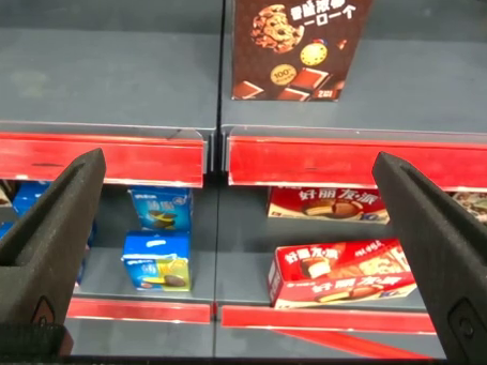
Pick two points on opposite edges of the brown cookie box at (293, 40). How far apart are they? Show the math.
Physical size ≈ 9.7 cm
Opposite edges: (233, 40), (359, 40)
Apparent size = 359 - 233 = 126 px
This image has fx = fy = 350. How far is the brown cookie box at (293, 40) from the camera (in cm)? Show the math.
Distance from the camera = focal length * physical size / apparent size = 350 * 9.7 / 126 = 26.9 cm
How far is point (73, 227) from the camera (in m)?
0.097
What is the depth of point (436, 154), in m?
0.288
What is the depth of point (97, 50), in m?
0.348
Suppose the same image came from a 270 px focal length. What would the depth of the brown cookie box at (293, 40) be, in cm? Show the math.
Distance from the camera = focal length * physical size / apparent size = 270 * 9.7 / 126 = 20.8 cm
